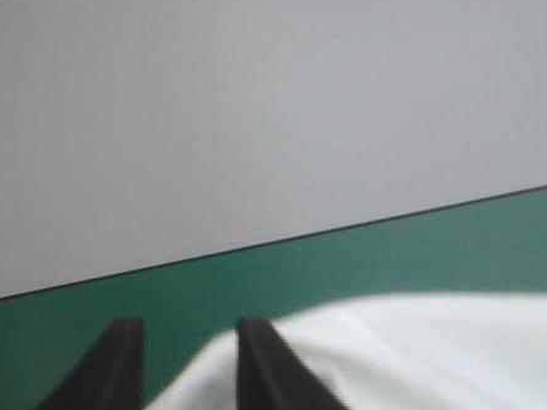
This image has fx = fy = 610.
<question>How far must I translate sideways so my jaws align with the T-shirt seen at column 416, row 390?</question>
<answer>4.1 inches right</answer>
<question>What's the remaining forward stroke to the T-shirt seen at column 416, row 390?</question>
<answer>About 5.2 inches</answer>
